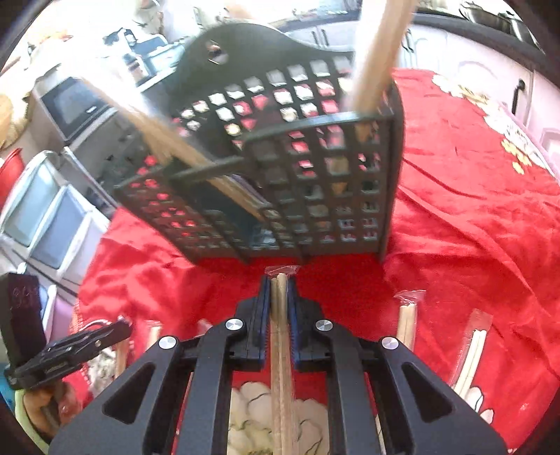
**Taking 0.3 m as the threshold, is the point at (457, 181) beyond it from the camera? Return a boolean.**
False

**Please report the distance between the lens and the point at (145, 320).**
0.172 m

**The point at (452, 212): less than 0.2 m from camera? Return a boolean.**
True

